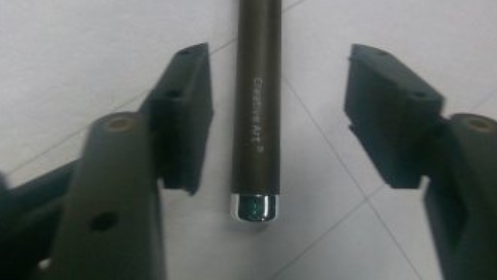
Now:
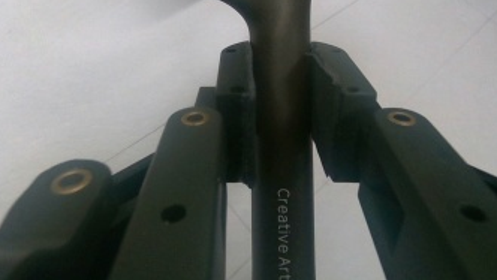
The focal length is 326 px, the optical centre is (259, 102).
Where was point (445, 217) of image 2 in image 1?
on the gripper
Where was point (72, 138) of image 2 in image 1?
[131, 35]
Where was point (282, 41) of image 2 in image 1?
moved
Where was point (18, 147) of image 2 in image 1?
[62, 41]
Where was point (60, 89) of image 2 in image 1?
out of view
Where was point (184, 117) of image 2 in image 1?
on the gripper
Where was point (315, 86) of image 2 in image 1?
on the gripper
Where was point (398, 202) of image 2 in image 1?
on the gripper
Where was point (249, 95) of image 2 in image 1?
on the gripper
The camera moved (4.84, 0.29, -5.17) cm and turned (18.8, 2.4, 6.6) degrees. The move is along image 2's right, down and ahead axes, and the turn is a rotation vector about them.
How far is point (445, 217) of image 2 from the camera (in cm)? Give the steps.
Match in image 1: it moves with the camera, so can't triangulate
Estimated depth ≈ 5.2 cm
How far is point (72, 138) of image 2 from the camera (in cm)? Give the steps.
Match in image 1: (131, 35)
Lens distortion: small
Corrected for the turn = (131, 35) rotated by (-18.8, -2.4, -6.6) degrees = (115, 159)
Disparity in x = 115 - 72 = 43 px
Pixels from centre = 115 - 259 = -144 px
Depth = (focal length * move right - pixels from centre * move ahead) / disparity = (326 * 4.84 - (-144) * (-5.17)) / 43 = (1577.84 - 744.48) / 43 = 833.36 / 43 = 19.4 cm
